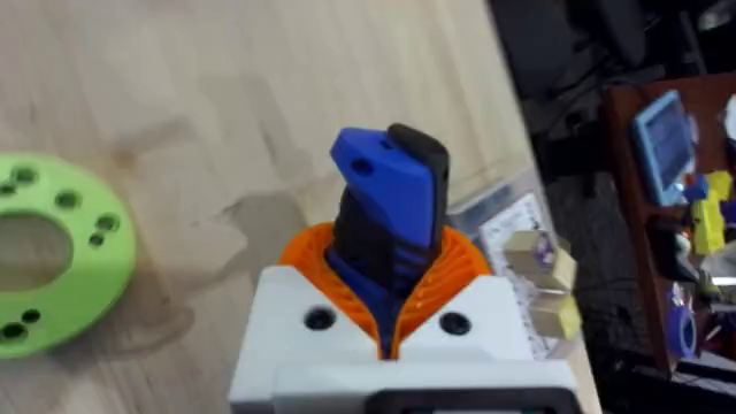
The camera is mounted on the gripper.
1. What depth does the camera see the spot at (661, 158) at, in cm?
roughly 105.6 cm
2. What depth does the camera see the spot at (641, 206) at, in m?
roughly 1.068 m
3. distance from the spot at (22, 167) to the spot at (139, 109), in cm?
roughly 6.7 cm
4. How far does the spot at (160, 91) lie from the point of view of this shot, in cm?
roughly 24.8 cm
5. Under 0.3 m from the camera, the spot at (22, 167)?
yes
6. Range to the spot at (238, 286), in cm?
roughly 26.5 cm
